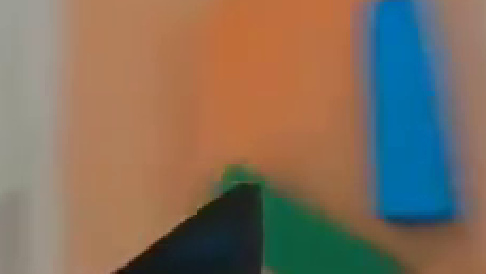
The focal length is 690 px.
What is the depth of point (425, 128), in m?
0.22
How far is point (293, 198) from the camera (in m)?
0.24
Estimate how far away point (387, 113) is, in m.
0.22
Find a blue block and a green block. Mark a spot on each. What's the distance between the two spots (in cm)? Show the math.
Blue block: at (408, 113), depth ~ 22.1 cm
Green block: at (342, 272), depth ~ 22.3 cm
Gap in the image plane ~ 5.6 cm
Depth gap = 22.3 - 22.1 = 0.2 cm
Total distance = sqrt(gap in the image plane**2 + depth gap**2) = sqrt(5.6**2 + 0.2**2) = 5.6 cm
